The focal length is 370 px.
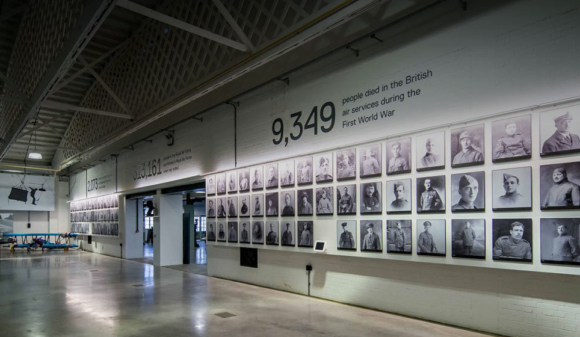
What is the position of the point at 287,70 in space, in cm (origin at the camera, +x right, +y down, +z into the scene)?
(-5, -209, 806)

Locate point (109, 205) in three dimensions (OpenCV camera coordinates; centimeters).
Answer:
(-846, 176, 1740)

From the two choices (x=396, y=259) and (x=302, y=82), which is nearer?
(x=396, y=259)

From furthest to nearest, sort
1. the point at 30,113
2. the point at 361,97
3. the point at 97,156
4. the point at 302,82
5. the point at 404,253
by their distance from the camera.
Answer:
the point at 97,156 > the point at 30,113 > the point at 302,82 > the point at 361,97 > the point at 404,253

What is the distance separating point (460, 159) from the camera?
5145 mm

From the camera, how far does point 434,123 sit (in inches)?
221

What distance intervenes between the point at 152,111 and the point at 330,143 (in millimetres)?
6065

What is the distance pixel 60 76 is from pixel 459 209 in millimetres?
8855

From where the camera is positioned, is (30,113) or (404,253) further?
(30,113)

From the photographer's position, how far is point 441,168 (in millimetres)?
5356

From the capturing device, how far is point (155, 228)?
1363 centimetres

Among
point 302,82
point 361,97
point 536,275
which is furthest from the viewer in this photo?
point 302,82

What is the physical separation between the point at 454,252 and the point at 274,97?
5.21m

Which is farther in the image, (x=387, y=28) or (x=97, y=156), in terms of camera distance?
(x=97, y=156)

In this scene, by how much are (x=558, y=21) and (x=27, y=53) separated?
14.0m

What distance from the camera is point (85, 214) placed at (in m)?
20.3

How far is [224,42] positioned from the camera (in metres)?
7.15

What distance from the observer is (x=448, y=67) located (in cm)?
551

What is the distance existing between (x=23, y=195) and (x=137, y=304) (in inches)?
812

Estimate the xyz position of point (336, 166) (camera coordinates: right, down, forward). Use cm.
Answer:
(87, -2, 688)

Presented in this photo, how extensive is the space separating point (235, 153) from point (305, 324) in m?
5.27

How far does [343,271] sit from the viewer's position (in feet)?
22.8

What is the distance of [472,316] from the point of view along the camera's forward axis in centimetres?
511
